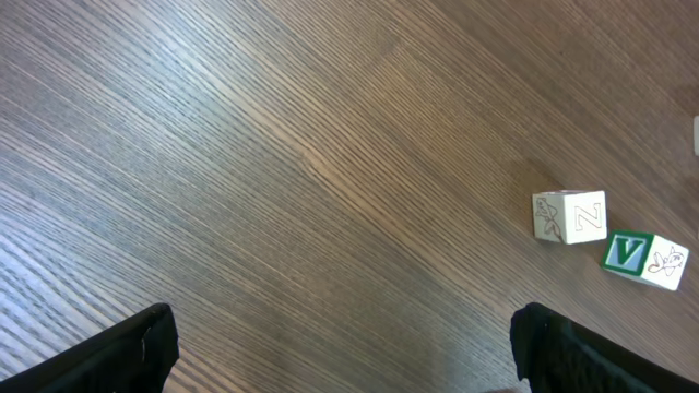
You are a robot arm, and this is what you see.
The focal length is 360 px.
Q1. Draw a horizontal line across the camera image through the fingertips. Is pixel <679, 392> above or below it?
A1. below

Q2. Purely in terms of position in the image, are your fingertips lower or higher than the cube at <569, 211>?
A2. lower

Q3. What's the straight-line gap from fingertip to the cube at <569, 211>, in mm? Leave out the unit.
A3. 178

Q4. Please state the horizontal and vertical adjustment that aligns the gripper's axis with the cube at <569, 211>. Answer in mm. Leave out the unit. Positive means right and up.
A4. 132, -29

